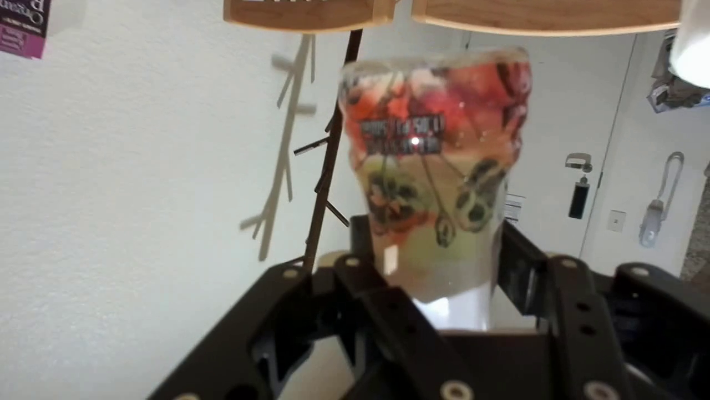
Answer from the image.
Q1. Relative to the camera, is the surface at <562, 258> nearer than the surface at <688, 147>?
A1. yes

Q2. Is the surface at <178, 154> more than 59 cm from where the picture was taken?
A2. yes

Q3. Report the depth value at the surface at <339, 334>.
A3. 12.4 cm, roughly.

